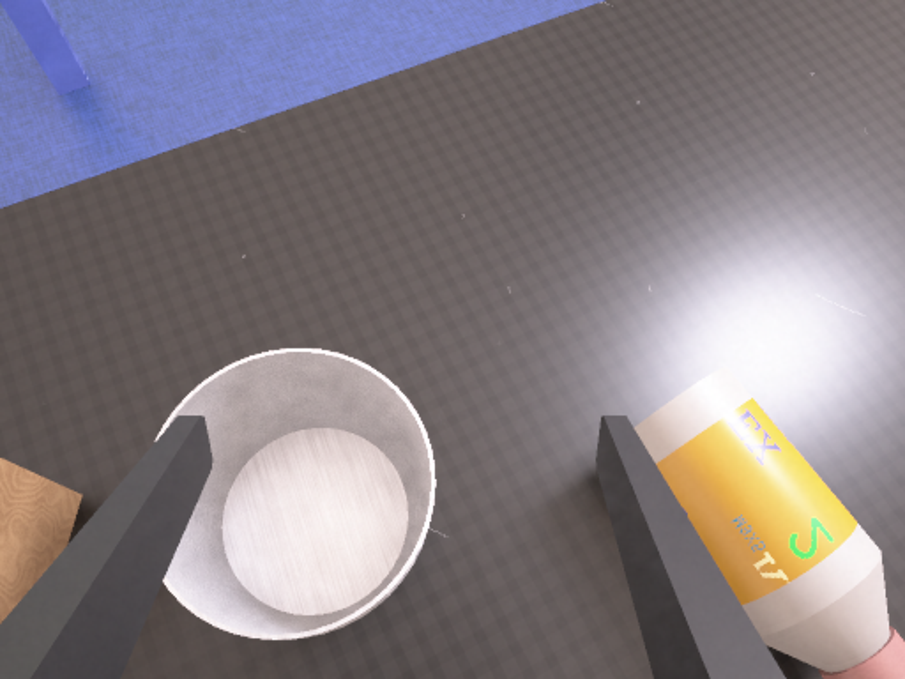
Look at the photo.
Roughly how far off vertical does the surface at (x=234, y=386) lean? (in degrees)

2°

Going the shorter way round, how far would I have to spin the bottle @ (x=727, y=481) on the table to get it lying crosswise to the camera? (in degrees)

57°

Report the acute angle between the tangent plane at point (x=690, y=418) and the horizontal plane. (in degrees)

18°

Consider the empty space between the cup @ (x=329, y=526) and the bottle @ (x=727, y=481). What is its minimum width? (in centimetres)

7.4 cm

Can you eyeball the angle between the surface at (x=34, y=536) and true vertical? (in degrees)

0°

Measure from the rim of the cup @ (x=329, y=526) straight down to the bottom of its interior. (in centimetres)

6.5 cm

